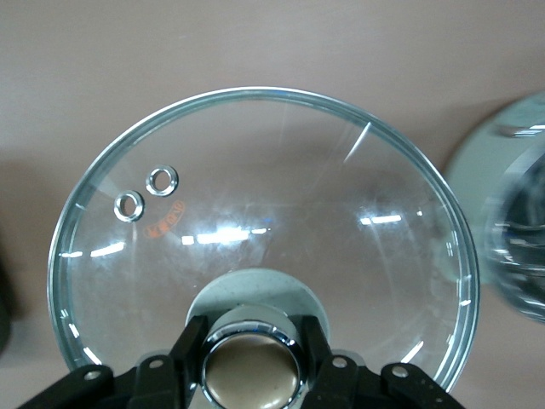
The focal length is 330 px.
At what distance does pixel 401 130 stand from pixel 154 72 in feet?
1.071

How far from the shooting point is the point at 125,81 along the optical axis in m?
0.432

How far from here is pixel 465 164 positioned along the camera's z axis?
38.2 cm

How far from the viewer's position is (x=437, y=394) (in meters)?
0.095

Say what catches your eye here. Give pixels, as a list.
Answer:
- lid (263,213)

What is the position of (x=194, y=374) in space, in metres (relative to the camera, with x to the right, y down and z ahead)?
(-0.033, 0.069, 0.135)

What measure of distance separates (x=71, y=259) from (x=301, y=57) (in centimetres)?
33.9

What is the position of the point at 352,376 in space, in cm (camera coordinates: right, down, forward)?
(2.5, 5.6, 10.9)

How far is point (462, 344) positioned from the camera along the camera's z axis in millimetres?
168

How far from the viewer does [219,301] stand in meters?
0.155

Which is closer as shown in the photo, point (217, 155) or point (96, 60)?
point (217, 155)

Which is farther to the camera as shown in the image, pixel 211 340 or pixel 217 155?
pixel 217 155

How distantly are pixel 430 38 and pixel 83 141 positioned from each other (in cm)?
47.6

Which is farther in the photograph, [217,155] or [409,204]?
[217,155]

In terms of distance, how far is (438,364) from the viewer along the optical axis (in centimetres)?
17.5

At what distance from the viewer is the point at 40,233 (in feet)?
1.748

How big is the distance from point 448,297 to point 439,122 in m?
0.303

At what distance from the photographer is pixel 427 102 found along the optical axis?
406 millimetres
